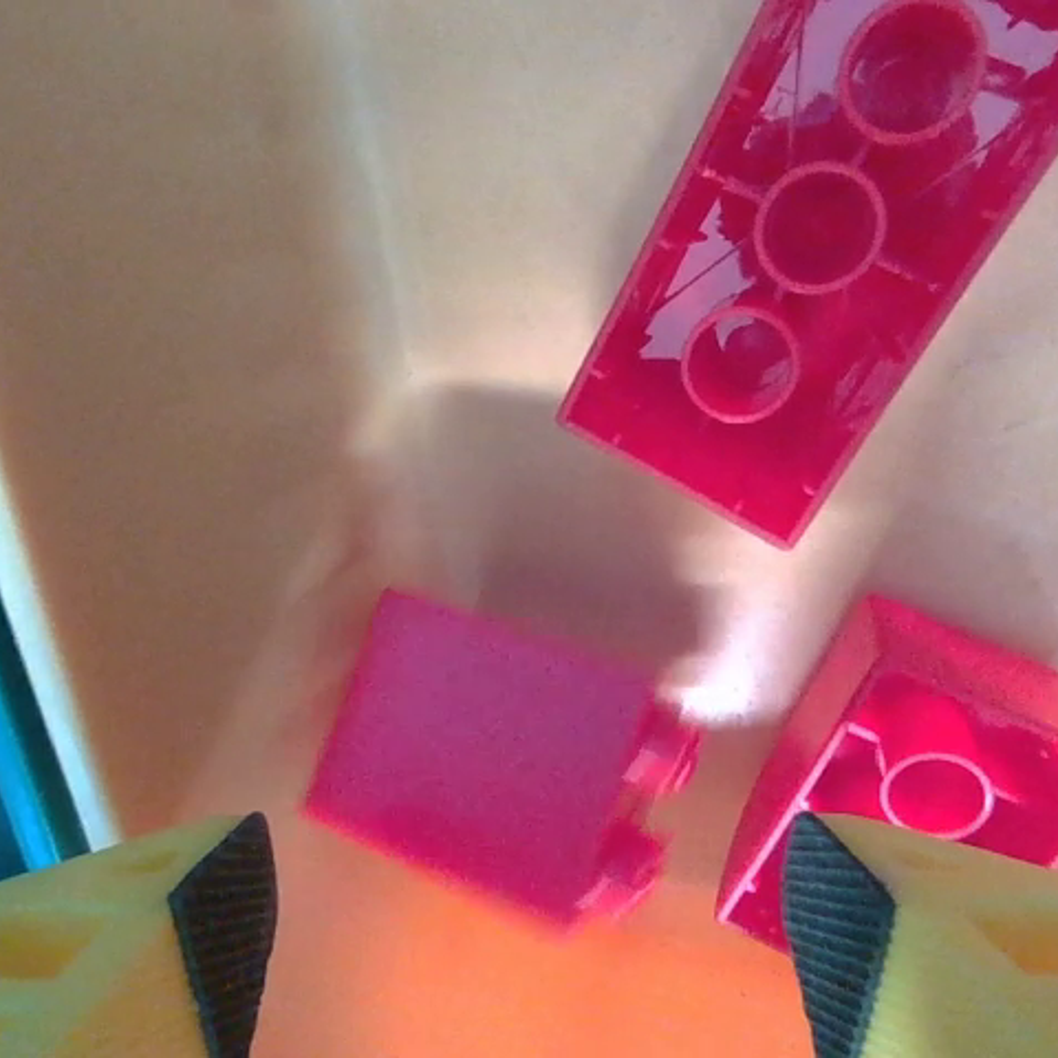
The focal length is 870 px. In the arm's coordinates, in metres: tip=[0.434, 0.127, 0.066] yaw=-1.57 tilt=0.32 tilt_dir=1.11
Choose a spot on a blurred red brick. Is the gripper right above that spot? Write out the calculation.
Blurred red brick: pixel (490, 763)
Spot straight below the gripper: (574, 756)
Gap right in the image ≈ -0.011 m
Gap up in the image ≈ -0.002 m
Image right, in the arm's axes = (cos(yaw), sin(yaw)) = (cos(-1.57), sin(-1.57)) = (0.001, -1.000)
Image up, in the arm's axes = (-sin(yaw), cos(yaw)) = (1.000, 0.001)
Move = gap right × image right + gap up × image up = -0.011 × (0.001, -1.000) + (-0.002) × (1.000, 0.001) = (-0.002, 0.011) m
Goal = tip + move = (0.434, 0.127) + (-0.002, 0.011) = (0.432, 0.138) m
Length of the move = √((-0.002)² + 0.011²) = 0.011 m
Lined up (within 0.02 m)? 0.011 < 0.02, so yes
